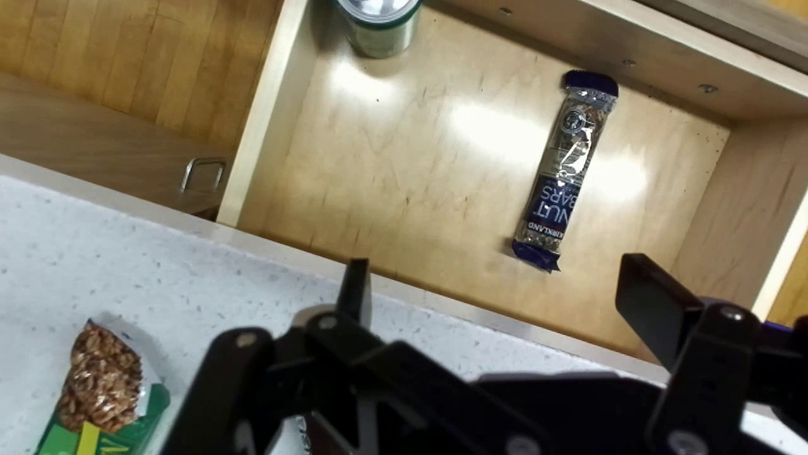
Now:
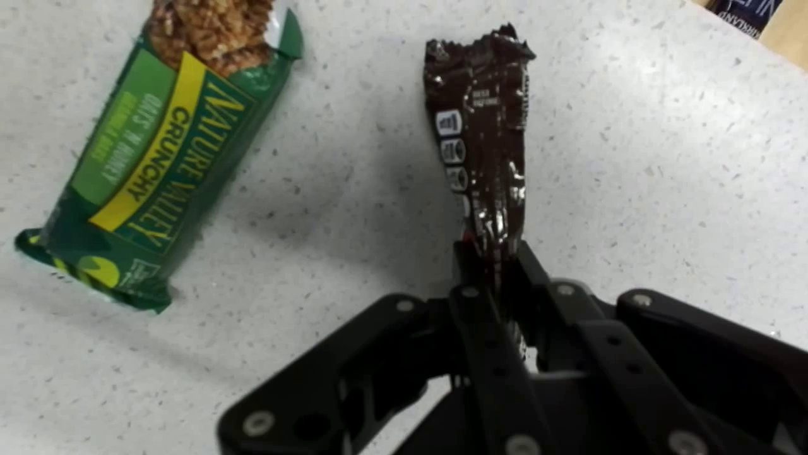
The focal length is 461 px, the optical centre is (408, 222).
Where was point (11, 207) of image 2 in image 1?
out of view
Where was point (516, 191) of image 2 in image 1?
out of view
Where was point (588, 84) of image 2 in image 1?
hidden
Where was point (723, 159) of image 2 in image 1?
hidden
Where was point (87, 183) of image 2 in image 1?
out of view
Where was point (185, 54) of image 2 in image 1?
[85, 423]
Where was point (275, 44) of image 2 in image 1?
[143, 413]
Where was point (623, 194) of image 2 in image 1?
hidden
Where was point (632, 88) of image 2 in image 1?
hidden
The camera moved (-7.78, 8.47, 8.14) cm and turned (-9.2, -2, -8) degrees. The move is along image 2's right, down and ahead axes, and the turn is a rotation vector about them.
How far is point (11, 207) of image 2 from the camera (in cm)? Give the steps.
In image 1: out of view, so can't triangulate
Depth by eye ≈ 17.6 cm
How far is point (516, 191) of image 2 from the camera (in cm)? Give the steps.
In image 1: out of view, so can't triangulate
Depth by eye ≈ 14.3 cm
